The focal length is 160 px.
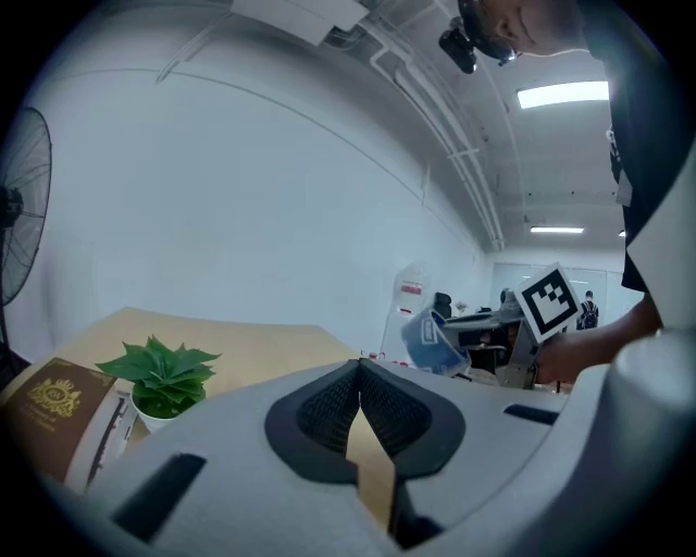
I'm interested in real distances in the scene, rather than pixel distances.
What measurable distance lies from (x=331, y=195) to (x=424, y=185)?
1414 millimetres

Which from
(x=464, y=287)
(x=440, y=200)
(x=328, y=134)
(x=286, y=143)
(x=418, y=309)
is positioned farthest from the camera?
(x=464, y=287)

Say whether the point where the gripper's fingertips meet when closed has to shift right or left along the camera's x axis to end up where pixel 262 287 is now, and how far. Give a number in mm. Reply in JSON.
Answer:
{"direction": "left", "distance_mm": 520}

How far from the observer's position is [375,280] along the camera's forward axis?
140.3cm

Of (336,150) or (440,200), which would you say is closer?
(336,150)

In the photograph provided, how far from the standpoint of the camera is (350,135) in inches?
44.15

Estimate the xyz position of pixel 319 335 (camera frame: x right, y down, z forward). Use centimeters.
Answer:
(-16.7, 28.6, 79.5)

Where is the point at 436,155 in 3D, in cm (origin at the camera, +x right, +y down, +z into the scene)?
(131.4, -194.0, 204.6)

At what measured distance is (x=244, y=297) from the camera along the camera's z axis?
809 millimetres

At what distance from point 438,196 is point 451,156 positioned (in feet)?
1.996

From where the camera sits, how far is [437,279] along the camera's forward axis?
2.135 meters

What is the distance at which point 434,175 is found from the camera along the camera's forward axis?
1985 millimetres

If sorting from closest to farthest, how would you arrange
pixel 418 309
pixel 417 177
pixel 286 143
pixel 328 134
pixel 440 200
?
1. pixel 286 143
2. pixel 328 134
3. pixel 418 309
4. pixel 417 177
5. pixel 440 200

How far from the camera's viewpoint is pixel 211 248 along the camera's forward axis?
0.689 meters

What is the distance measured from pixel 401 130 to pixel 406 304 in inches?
79.35

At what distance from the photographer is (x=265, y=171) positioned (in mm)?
803

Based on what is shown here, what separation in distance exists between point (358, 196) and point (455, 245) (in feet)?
6.858

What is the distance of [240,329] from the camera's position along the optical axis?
2.027ft

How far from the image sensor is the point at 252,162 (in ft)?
2.458

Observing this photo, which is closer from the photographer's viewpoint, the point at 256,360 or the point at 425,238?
the point at 256,360

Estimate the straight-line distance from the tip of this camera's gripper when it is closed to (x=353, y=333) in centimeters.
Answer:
125.4

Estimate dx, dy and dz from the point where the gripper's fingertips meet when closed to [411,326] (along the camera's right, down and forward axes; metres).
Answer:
(0.065, 0.006, 0.083)

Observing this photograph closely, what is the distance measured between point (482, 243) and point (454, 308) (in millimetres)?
2586

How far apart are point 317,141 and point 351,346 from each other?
1.595 meters

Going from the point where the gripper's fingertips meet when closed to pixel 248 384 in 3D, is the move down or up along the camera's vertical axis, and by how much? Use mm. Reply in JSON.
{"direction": "down", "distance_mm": 201}

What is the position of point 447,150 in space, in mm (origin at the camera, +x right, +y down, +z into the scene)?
(1128, -1527, 1498)
